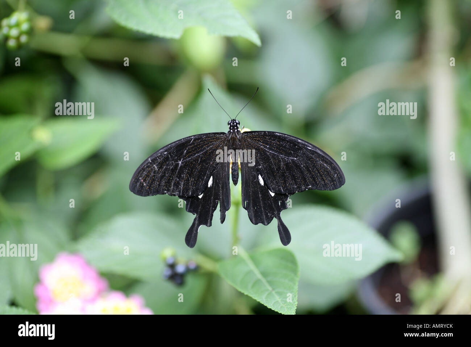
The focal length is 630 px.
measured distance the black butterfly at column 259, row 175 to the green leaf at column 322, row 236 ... 8.3 centimetres
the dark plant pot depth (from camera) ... 45.6 centimetres
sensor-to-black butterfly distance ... 28.4 centimetres
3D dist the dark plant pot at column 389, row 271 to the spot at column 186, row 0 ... 25.2 centimetres
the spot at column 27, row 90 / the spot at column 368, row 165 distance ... 26.9 centimetres
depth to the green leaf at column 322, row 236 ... 34.9 centimetres
